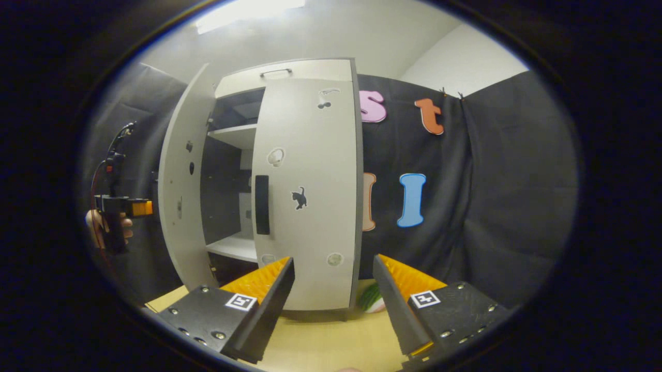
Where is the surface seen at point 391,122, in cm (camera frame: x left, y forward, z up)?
(-31.7, 77.0, 40.2)

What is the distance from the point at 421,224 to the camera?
2.684 ft

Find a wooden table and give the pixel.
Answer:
[331,343]

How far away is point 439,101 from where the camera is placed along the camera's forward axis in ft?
2.555

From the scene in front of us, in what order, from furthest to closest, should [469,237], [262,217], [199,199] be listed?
1. [469,237]
2. [199,199]
3. [262,217]

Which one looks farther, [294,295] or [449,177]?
[449,177]

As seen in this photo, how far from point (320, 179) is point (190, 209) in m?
0.420

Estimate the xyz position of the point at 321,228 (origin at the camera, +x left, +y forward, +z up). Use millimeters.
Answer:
(25, 400, -108)

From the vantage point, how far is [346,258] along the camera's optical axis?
409 millimetres

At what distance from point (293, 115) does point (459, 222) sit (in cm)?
108.6

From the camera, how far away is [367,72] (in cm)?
178.2

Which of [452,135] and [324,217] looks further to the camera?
[452,135]

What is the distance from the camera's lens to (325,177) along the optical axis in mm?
398

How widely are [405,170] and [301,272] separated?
708mm

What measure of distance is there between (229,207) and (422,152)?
1.006 meters

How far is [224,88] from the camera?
0.419 m

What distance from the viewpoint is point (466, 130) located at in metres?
0.759

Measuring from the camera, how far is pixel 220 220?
1.801ft

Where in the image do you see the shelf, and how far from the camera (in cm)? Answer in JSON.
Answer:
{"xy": [232, 247], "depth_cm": 51.0}
